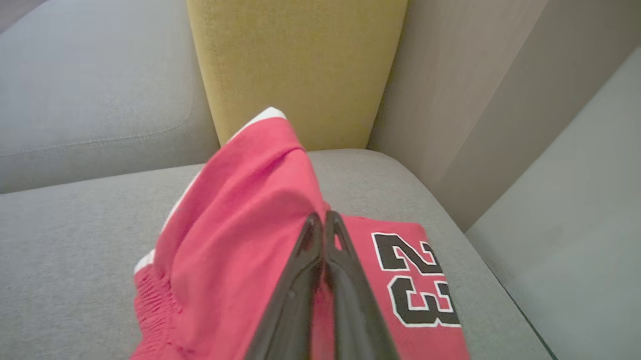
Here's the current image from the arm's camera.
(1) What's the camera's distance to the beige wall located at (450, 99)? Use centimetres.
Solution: 35.6
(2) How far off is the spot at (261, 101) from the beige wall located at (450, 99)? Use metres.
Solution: 0.279
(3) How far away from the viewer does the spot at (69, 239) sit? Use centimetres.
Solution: 24.0
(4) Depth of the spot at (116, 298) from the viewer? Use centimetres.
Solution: 20.6
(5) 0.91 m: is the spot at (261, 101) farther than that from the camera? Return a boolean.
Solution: False
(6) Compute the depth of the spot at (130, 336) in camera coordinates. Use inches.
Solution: 7.4
